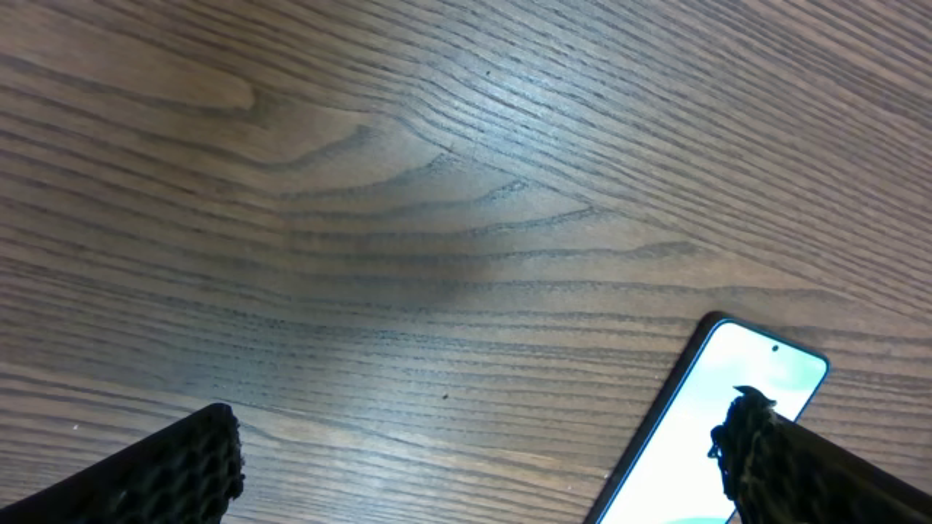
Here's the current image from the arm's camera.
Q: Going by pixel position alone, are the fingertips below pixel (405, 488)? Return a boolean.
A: False
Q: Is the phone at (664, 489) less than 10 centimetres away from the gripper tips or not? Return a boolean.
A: False
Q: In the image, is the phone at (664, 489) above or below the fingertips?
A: Below
